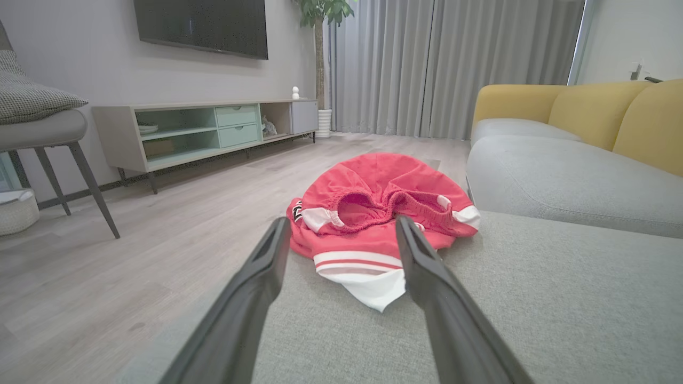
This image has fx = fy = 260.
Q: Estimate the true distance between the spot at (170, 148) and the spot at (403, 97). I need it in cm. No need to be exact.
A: 288 centimetres
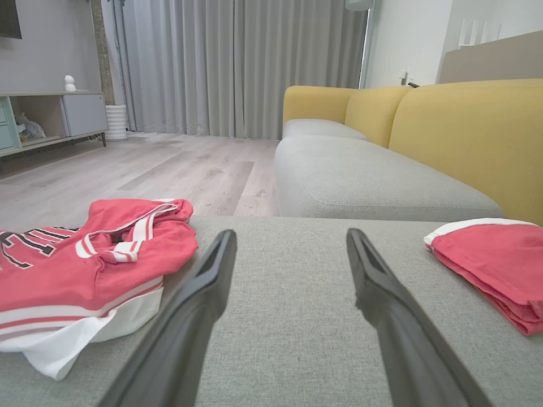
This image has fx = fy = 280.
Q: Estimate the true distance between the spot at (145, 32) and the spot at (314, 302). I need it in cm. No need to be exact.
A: 404 centimetres
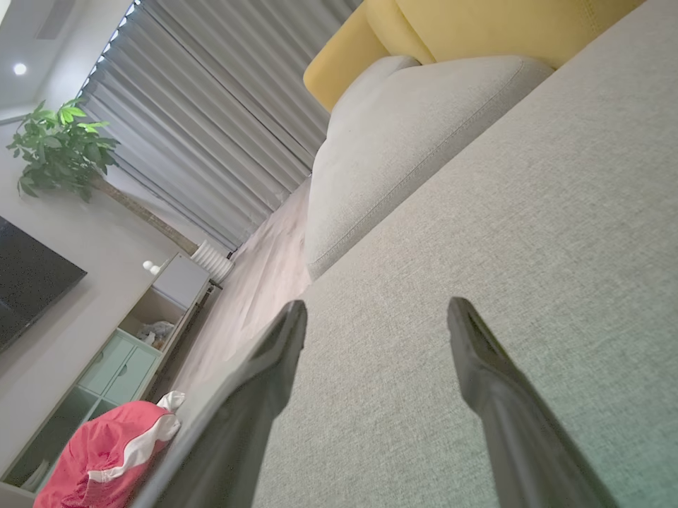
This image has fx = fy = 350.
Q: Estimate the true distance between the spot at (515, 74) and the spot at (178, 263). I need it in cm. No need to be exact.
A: 296 centimetres
